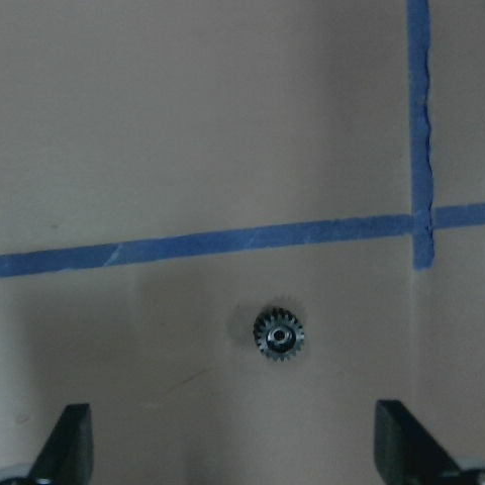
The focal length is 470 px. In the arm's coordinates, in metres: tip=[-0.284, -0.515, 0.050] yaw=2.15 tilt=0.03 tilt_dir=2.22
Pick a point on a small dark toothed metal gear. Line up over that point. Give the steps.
Small dark toothed metal gear: pixel (279, 335)
Where the gripper would land: (218, 354)
Offset right in the picture ≈ 0.028 m
Offset up in the picture ≈ 0.009 m
Picture right, in the arm's axes = (cos(yaw), sin(yaw)) = (cos(2.15), sin(2.15)) = (-0.547, 0.837)
Picture up, in the arm's axes = (-sin(yaw), cos(yaw)) = (-0.837, -0.547)
Move = offset right · picture right + offset up · picture up = 0.028 · (-0.547, 0.837) + 0.009 · (-0.837, -0.547) = (-0.023, 0.019) m
Goal = tip + move = (-0.284, -0.515) + (-0.023, 0.019) = (-0.307, -0.496) m
Length of the move = √((-0.023)² + 0.019²) = 0.030 m
Lined up to begin with (within 0.02 m)? 0.030 ≥ 0.02, so no
